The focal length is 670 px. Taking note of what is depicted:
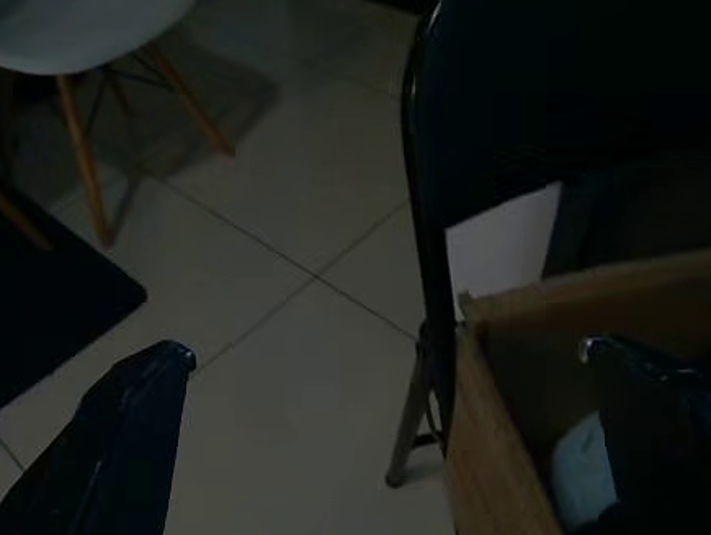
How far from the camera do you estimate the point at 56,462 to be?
7.3 cm

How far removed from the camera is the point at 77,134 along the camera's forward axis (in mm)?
1139

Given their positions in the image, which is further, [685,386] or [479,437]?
[479,437]

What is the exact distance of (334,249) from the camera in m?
1.22

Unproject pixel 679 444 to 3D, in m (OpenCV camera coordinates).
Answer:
(0.039, 0.021, 0.080)

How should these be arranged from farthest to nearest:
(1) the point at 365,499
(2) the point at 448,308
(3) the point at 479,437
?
(1) the point at 365,499 → (2) the point at 448,308 → (3) the point at 479,437

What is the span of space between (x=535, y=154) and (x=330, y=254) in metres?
0.77

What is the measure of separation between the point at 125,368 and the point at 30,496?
2.5 cm

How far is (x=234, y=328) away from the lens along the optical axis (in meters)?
1.11

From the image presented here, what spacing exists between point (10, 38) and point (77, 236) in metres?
0.38

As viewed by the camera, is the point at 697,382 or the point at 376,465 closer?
the point at 697,382

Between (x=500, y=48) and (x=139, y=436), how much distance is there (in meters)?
0.39

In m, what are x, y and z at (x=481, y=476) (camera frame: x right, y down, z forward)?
(0.068, 0.114, 0.361)

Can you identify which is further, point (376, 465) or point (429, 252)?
point (376, 465)

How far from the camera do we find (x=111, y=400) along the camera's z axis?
0.08 metres

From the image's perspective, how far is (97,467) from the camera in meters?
0.07

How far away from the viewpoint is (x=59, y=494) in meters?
0.07

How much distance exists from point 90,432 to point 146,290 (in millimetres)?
1147

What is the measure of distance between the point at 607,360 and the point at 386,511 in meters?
0.85

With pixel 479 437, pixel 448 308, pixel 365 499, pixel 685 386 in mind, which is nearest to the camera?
pixel 685 386

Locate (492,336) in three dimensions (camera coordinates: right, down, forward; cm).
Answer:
(7.9, 4.0, 38.5)

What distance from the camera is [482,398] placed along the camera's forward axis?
1.126 ft

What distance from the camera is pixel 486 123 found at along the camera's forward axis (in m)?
0.44
